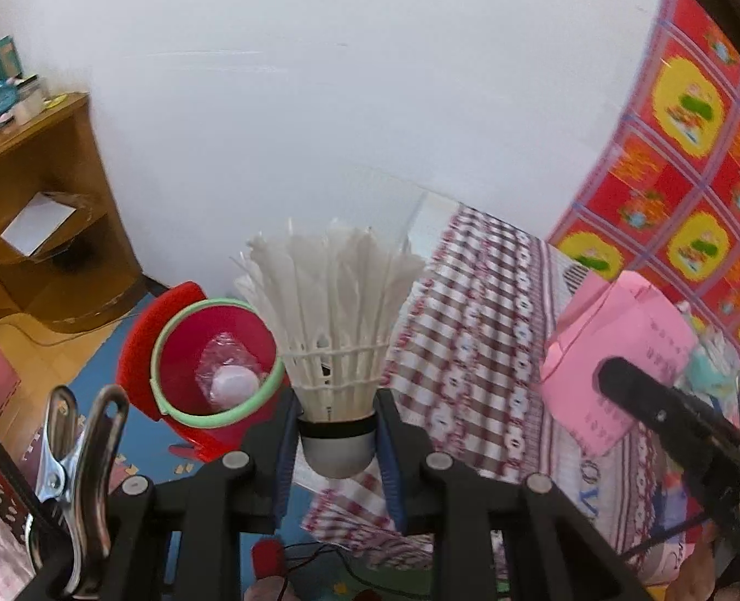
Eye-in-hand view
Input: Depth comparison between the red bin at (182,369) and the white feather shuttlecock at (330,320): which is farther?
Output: the red bin
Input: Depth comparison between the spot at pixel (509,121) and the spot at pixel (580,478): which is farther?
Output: the spot at pixel (509,121)
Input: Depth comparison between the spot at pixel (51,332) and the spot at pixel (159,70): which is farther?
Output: the spot at pixel (51,332)
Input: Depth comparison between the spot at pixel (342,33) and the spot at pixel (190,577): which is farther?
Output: the spot at pixel (342,33)
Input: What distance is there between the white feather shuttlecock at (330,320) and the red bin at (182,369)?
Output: roughly 629 mm
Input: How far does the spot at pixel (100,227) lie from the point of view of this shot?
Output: roughly 817 mm
